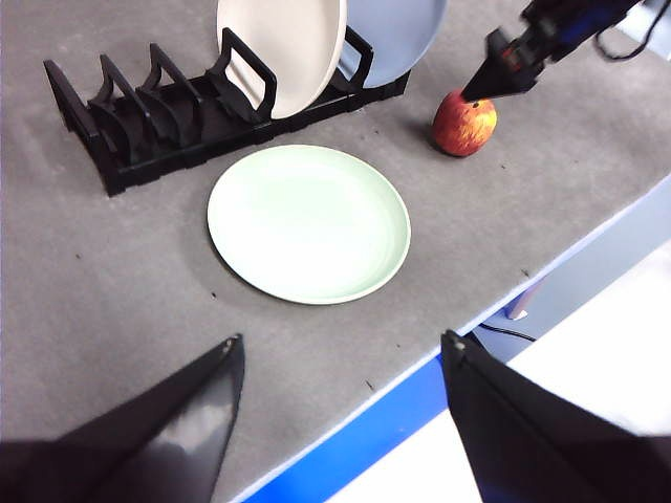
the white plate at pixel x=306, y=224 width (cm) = 20
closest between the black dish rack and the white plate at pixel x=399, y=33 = black dish rack
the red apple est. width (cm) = 7
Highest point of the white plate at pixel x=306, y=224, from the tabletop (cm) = 2
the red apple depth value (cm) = 56
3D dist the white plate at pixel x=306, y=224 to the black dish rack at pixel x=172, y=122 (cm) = 18
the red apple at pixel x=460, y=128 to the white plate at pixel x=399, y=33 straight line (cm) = 15
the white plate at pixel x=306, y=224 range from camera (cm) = 49
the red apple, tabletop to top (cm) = 6
